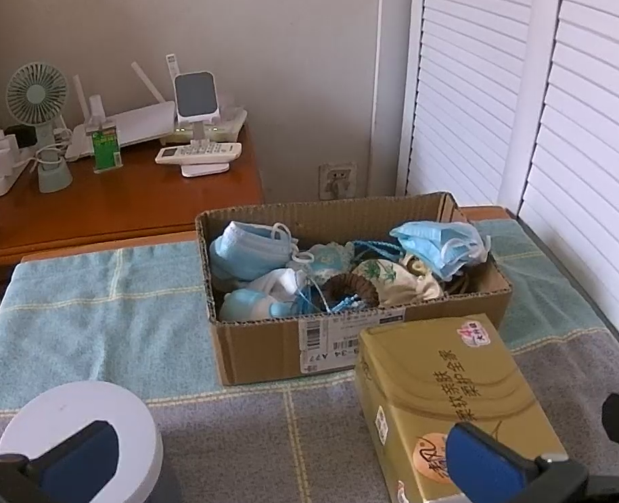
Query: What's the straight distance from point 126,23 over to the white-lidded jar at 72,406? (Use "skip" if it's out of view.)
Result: 32.2 inches.
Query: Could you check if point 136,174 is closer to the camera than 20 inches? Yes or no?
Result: No.
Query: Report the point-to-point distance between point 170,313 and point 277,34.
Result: 27.5 inches.
